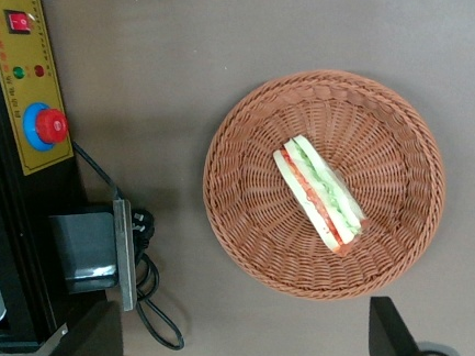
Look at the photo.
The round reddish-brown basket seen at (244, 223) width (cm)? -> Maybe 29.2 cm.
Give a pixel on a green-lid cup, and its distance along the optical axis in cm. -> I can't spot any green-lid cup.
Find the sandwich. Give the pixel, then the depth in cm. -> (318, 192), 48.0 cm
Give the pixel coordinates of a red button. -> (52, 125)
